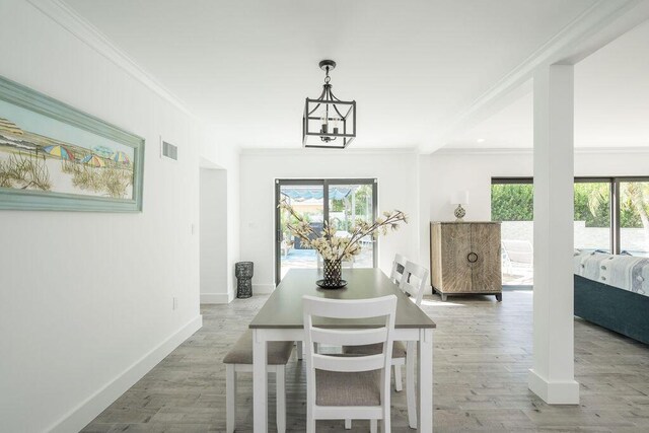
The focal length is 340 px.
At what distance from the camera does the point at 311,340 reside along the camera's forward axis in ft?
5.25

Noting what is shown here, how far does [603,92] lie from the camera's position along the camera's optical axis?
3.34 metres

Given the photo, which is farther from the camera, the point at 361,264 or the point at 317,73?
the point at 361,264

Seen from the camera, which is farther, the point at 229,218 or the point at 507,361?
the point at 229,218

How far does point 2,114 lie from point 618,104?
5242mm

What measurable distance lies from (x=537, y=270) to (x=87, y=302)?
3134mm

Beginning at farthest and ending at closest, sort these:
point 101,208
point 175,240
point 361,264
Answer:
point 361,264 > point 175,240 > point 101,208

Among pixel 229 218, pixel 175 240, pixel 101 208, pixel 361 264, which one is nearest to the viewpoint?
pixel 101 208

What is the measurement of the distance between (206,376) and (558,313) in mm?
2719

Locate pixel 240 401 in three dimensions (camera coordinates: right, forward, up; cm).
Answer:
(-60, 243, -133)

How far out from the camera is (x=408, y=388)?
2143 millimetres

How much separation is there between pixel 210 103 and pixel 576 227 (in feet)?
21.2

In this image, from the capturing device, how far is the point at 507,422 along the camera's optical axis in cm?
216

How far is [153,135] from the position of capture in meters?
3.10

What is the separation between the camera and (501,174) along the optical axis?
6090 millimetres

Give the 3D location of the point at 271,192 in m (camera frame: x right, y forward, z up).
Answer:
(-0.94, 5.95, 0.43)

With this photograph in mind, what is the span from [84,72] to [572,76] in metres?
3.25

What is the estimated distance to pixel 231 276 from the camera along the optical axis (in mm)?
5422

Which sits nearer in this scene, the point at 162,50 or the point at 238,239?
the point at 162,50

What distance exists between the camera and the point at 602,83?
3111 millimetres

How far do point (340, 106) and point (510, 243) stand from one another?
181 inches

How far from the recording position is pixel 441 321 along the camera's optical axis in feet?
14.1

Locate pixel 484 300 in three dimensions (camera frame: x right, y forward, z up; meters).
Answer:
(2.55, 5.38, -1.34)
